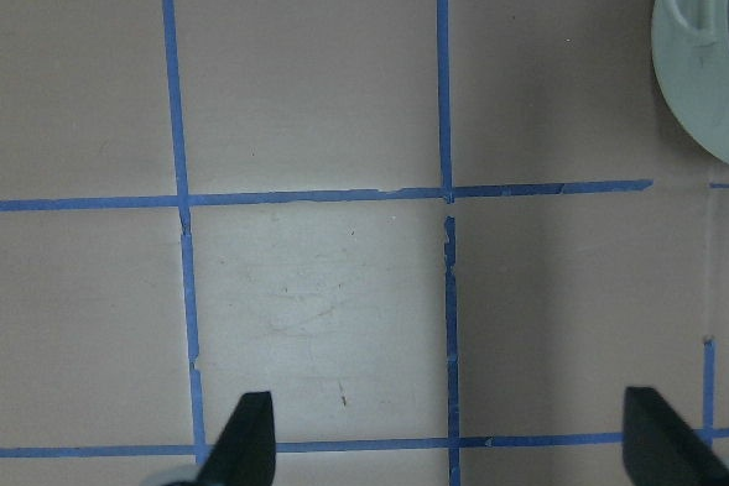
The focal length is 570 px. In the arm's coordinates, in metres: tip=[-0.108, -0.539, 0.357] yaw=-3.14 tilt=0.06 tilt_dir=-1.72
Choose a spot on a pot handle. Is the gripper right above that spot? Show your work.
Pot handle: at (699, 34)
Spot straight below the gripper: (413, 237)
Gap right in the image ~ 0.195 m
Gap up in the image ~ 0.151 m
Image right, in the arm's axes = (cos(yaw), sin(yaw)) = (cos(-3.14), sin(-3.14)) = (-1.000, -0.002)
Image up, in the arm's axes = (-sin(yaw), cos(yaw)) = (0.002, -1.000)
Move = gap right * image right + gap up * image up = 0.195 * (-1.000, -0.002) + 0.151 * (0.002, -1.000) = (-0.195, -0.151) m
Goal = tip + move = (-0.108, -0.539) + (-0.195, -0.151) = (-0.303, -0.690) m
Length of the move = sqrt((-0.195)**2 + (-0.151)**2) = 0.247 m
Lined up (within 0.02 m)? 0.247 >= 0.02, so no
